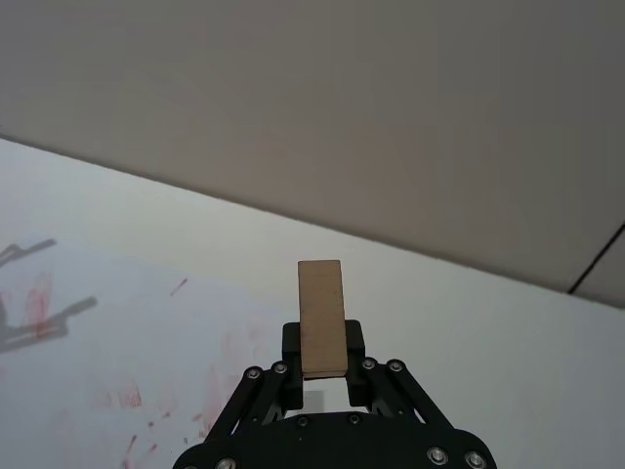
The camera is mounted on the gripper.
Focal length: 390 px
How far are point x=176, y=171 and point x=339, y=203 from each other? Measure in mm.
197 mm
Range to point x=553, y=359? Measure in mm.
326 mm
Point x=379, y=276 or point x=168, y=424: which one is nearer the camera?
Point x=168, y=424
